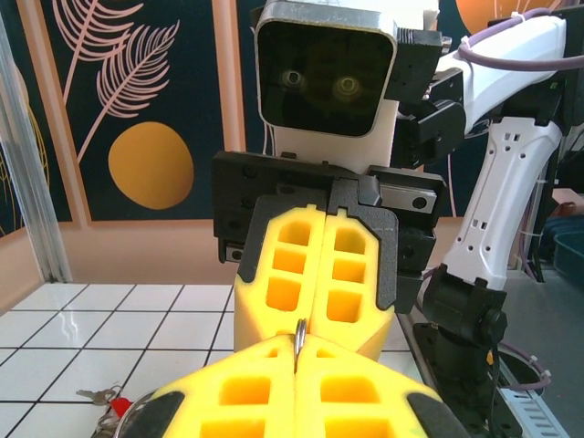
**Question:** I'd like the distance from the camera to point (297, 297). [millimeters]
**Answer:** The depth of point (297, 297) is 114 mm.

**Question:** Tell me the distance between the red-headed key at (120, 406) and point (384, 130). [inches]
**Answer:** Measured in 3D, the distance from the red-headed key at (120, 406) to point (384, 130) is 18.3 in.

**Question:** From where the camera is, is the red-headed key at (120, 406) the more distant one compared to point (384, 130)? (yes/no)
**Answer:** Yes.

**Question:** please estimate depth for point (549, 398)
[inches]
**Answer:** The distance between the lens and point (549, 398) is 17.5 in.

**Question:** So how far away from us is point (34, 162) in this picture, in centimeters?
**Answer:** Along the camera's viewing axis, point (34, 162) is 73.0 cm out.

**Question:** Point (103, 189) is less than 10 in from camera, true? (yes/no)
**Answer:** No.

